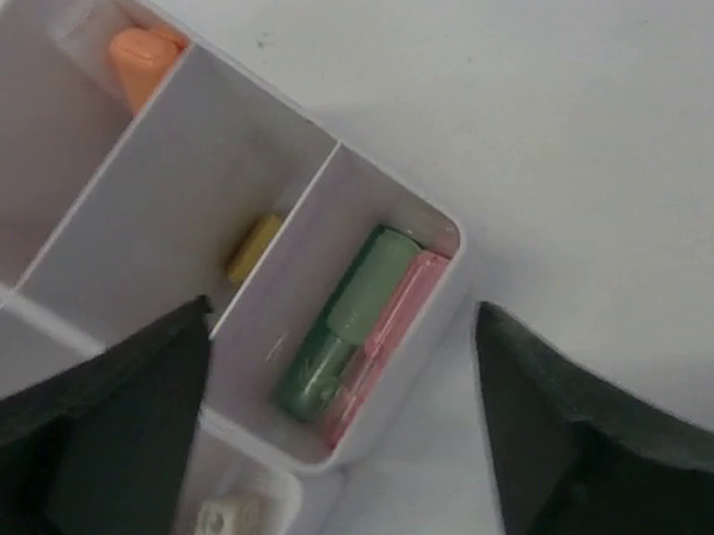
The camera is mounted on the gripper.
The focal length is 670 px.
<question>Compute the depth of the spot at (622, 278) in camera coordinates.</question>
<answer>0.273 m</answer>
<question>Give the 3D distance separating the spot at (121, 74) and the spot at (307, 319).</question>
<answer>0.113 m</answer>
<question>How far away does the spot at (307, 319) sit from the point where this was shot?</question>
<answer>0.265 m</answer>
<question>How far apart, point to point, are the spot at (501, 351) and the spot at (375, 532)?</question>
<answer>0.170 m</answer>
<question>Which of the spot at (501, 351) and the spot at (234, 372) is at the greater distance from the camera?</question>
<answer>the spot at (234, 372)</answer>
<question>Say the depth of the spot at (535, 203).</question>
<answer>0.287 m</answer>
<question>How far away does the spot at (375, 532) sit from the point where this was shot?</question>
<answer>0.269 m</answer>
